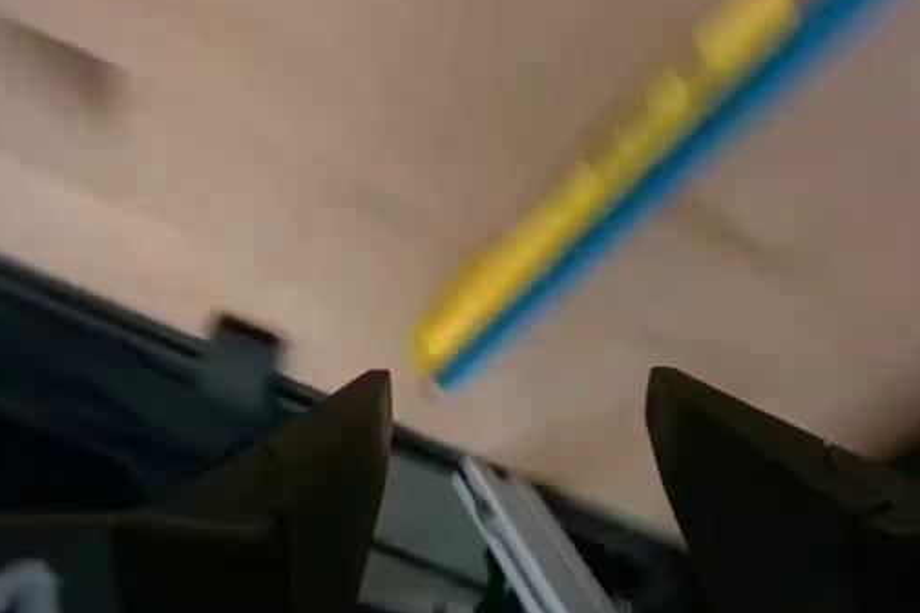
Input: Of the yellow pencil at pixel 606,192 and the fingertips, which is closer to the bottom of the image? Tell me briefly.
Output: The fingertips are nearer the bottom of the image than the yellow pencil at pixel 606,192.
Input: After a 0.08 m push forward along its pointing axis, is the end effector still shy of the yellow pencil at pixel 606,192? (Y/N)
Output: N.
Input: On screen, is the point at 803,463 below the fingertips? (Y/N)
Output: Y.
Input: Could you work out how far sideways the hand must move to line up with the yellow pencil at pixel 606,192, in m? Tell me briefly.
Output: 0.027 m to the right, approximately.
